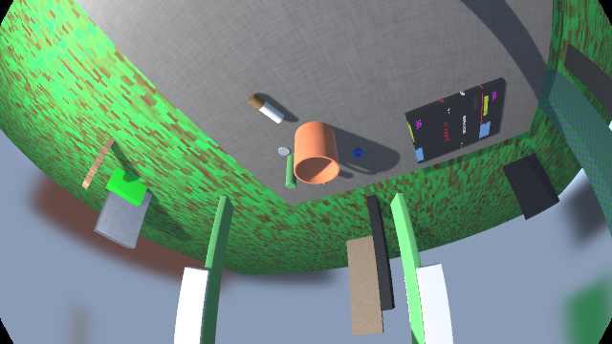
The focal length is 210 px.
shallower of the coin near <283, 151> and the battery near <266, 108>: The battery
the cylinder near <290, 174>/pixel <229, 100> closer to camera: Pixel <229, 100>
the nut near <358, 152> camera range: 42.2 centimeters
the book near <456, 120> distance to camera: 34.0 centimeters
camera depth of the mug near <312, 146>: 33.5 centimeters
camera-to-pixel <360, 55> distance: 26.9 centimeters
